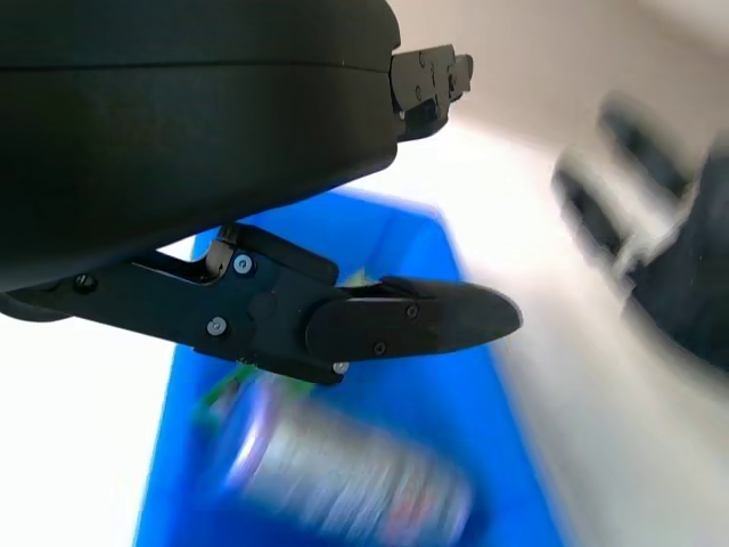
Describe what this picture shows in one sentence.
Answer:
A black robot gripper hangs over a blurry blue bin holding a pale, cylinder-like item and something green, with another dark gripper-like shape blurred at the right.
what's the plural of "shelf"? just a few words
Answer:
It's "shelves".
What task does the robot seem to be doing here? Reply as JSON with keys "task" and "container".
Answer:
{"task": "picking items from or placing items into a container", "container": "blue bin"}
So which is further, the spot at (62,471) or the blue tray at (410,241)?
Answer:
The blue tray at (410,241).
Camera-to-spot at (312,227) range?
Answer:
About 30.6 cm.
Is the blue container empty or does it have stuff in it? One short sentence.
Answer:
It has a few things in it.
